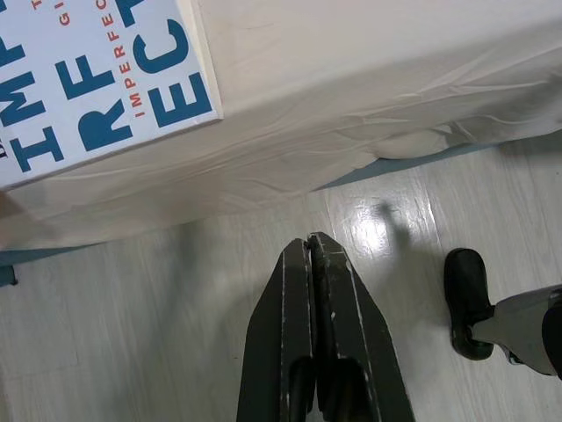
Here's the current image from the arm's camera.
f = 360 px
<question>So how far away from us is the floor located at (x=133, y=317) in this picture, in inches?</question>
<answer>approximately 27.4 in</answer>
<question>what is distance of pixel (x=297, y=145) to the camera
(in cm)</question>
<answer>approximately 28.7 cm</answer>
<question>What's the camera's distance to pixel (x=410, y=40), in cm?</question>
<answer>approximately 22.1 cm</answer>
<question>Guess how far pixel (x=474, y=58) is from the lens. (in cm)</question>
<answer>approximately 22.8 cm</answer>
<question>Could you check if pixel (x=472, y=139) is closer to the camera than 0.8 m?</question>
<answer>yes</answer>
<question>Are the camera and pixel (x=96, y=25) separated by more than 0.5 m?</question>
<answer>no</answer>
